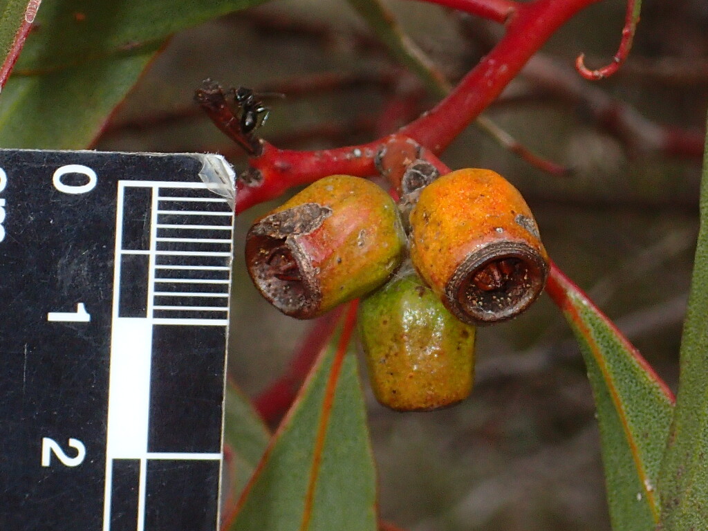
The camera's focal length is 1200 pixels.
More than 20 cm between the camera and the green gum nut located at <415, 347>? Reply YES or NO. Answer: NO
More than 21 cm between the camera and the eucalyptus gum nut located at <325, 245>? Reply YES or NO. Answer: NO
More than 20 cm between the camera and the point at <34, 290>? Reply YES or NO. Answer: NO
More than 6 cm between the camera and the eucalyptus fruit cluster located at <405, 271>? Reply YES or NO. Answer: YES
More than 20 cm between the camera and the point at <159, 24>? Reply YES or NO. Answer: NO
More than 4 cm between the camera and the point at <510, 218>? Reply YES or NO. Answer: YES
